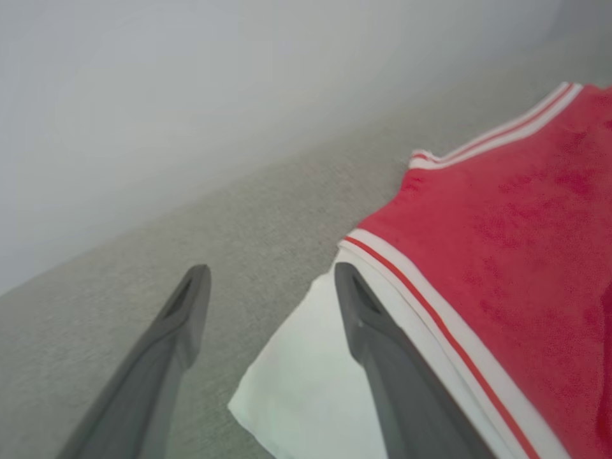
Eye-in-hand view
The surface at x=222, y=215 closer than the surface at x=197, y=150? Yes
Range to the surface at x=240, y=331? 19.9 centimeters
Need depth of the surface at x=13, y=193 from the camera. 30.9 centimeters
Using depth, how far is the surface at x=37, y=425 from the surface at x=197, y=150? 29.5 centimeters
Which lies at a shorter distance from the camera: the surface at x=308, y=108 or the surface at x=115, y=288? The surface at x=115, y=288
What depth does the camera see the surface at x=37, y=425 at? 18.3 centimeters
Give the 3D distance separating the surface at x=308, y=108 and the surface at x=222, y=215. 20.6 centimeters
